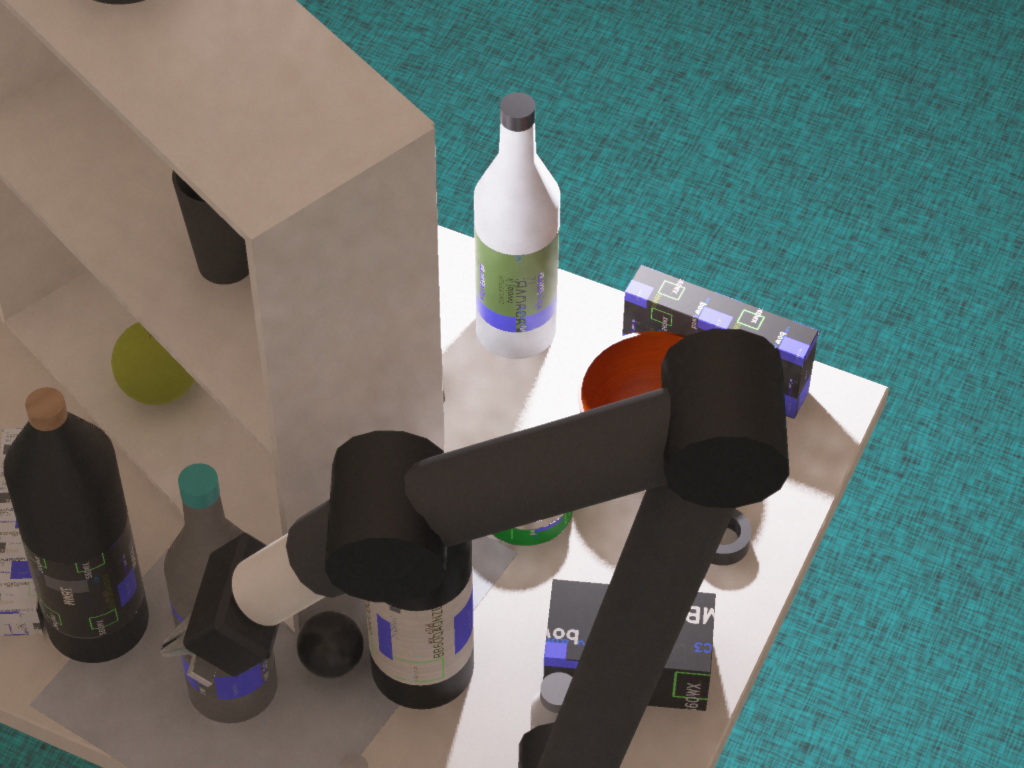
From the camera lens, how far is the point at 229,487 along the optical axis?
221.8cm

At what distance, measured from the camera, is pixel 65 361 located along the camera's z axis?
2.30 metres

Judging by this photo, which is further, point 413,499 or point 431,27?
point 431,27

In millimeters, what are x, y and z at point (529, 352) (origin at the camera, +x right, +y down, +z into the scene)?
(16, -29, 2314)

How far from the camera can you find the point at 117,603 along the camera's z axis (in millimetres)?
2063

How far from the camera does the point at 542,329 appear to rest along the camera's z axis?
90.44 inches

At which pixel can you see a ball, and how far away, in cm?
(330,644), 206.8 cm

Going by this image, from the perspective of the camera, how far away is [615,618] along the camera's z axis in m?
1.66

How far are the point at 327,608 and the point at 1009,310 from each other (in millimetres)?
1603

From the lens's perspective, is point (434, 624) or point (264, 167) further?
point (434, 624)

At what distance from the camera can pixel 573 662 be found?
6.728 feet

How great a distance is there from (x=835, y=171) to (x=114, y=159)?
170.6cm

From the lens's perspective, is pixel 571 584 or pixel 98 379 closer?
pixel 571 584

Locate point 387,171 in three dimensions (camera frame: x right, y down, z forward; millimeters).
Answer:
(-88, -151, 1764)

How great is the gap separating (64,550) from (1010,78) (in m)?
2.14

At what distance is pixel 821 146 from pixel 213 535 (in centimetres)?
191.7

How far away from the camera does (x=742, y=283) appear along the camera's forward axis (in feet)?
11.40

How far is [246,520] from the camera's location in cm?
219.7
